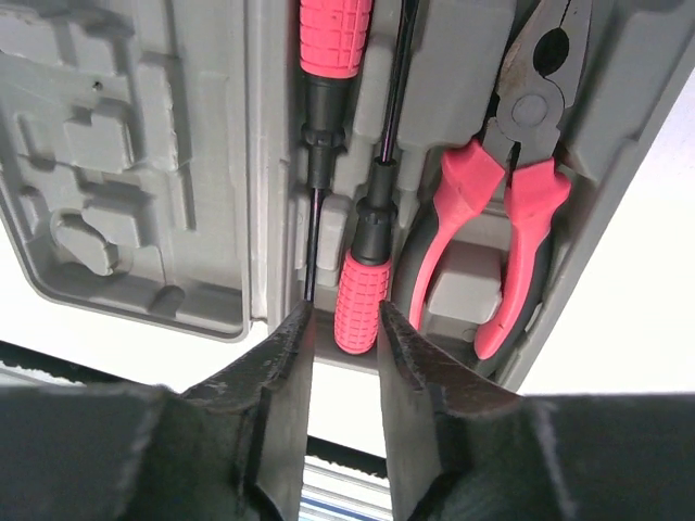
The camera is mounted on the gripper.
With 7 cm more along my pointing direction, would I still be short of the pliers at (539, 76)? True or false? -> False.
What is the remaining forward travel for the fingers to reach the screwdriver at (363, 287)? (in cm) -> The screwdriver at (363, 287) is 2.3 cm ahead.
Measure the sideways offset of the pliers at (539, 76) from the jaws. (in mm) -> Should be 59 mm right.
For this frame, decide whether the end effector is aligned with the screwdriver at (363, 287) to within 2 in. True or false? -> True.
